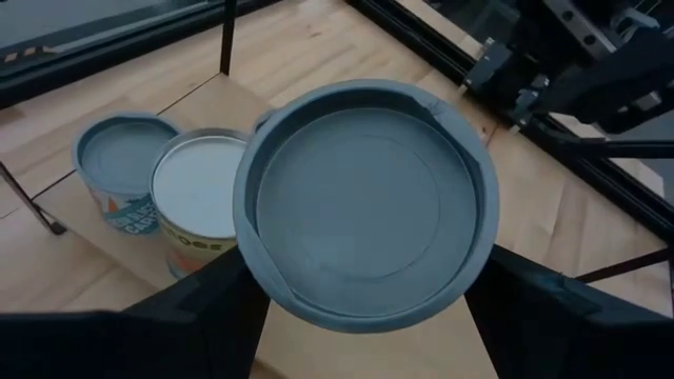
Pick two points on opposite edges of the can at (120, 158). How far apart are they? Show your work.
True size: about 7.3 cm
Edge pixels: (107, 221), (131, 113)
Apparent size = sqrt((131 - 107)^2 + (221 - 113)^2) = 111 px
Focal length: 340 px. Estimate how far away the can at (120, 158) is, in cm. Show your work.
Depth = focal length * true size / apparent size = 340 * 7.3 / 111 = 22.4 cm
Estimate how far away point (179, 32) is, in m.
0.406
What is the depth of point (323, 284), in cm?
8.7
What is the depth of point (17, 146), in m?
0.286
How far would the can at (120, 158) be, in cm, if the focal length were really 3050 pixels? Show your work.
Depth = focal length * true size / apparent size = 3050 * 7.3 / 111 = 200.6 cm
